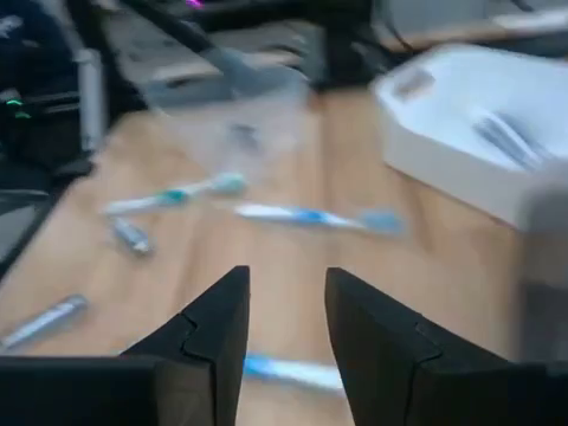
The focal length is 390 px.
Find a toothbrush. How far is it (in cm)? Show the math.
Pixel: (226, 184)
Edge pixels: (107, 206), (245, 181)
Size in the image = √((245 − 107)² + (206 − 181)²) = 140 px
True size ≈ 16.7 cm
Depth = focal length × true size ÷ size in the image = 390 × 16.7 ÷ 140 = 46.5 cm
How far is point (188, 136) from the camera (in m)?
0.509
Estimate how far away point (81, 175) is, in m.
0.512
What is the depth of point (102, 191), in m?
0.478
